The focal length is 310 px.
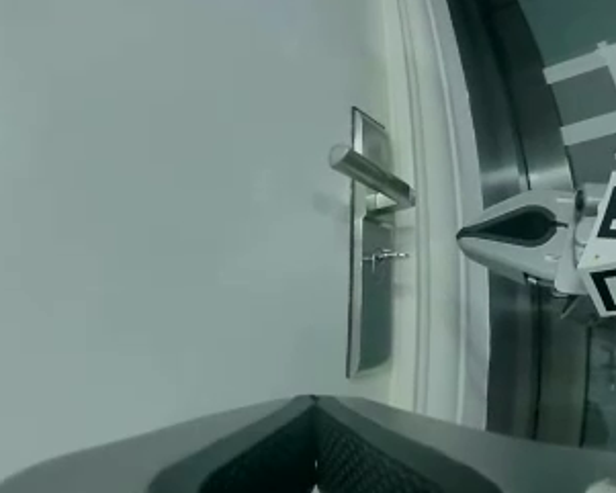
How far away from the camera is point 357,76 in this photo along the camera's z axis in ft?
1.304

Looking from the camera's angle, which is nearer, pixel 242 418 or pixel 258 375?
pixel 242 418

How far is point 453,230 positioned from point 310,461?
393 mm

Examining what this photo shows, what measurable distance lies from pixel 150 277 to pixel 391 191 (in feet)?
0.756

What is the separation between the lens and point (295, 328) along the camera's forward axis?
28.3cm

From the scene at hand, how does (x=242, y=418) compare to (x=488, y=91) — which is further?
(x=488, y=91)

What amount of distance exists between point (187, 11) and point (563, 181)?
29.34 inches

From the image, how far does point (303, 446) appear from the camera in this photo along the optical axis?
0.094m

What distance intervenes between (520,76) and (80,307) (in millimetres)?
969

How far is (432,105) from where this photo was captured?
44.9 cm

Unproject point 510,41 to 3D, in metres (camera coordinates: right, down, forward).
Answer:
(0.561, -0.574, 0.669)

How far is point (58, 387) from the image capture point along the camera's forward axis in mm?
159

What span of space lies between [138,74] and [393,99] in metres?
0.364

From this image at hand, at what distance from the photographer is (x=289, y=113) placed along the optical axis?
310 millimetres

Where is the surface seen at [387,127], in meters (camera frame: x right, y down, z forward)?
(0.116, -0.174, 0.424)

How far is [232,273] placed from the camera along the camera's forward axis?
0.251 m

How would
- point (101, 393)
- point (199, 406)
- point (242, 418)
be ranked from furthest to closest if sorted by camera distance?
point (199, 406)
point (101, 393)
point (242, 418)

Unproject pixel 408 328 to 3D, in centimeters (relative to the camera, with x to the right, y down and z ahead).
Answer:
(12.2, 10.1, 36.1)

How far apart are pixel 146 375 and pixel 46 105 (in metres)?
0.204

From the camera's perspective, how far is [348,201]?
13.87 inches

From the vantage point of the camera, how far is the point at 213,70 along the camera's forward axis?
0.844 ft

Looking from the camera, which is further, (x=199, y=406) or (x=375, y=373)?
(x=375, y=373)

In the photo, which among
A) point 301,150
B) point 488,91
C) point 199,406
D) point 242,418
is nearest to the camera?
point 242,418
